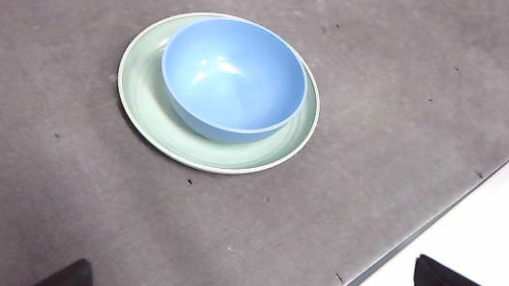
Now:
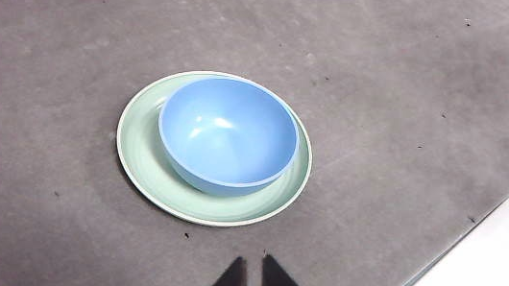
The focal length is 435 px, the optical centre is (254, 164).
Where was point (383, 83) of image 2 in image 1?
[396, 32]
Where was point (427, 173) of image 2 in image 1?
[437, 126]
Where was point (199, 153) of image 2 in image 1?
[203, 98]
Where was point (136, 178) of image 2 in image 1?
[139, 123]
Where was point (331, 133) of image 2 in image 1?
[340, 83]
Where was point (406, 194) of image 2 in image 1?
[414, 147]
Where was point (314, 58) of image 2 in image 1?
[325, 3]
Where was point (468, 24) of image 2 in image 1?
out of view
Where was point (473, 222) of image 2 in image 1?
[481, 177]
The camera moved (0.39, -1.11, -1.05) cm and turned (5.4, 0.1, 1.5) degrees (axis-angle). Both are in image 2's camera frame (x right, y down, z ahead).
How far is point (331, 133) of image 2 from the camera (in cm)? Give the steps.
In image 1: (340, 83)
Lens distortion: small
With the camera's turn undone = (340, 83) rotated by (-5.4, -0.1, -1.5) degrees = (336, 123)
Shift in y = 123 - 133 = -10 px
Pixels from centre = 123 - 164 = -41 px
Depth = (focal length × move down - pixels from centre × move ahead) / shift = (435 × (-1.11) - (-41) × (-1.05)) / (-10) = (-482.85 - 43.05) / (-10) = -525.9 / (-10) = 52.6 cm
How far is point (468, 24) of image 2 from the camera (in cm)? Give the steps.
In image 1: out of view, so can't triangulate
Depth ≈ 74.9 cm
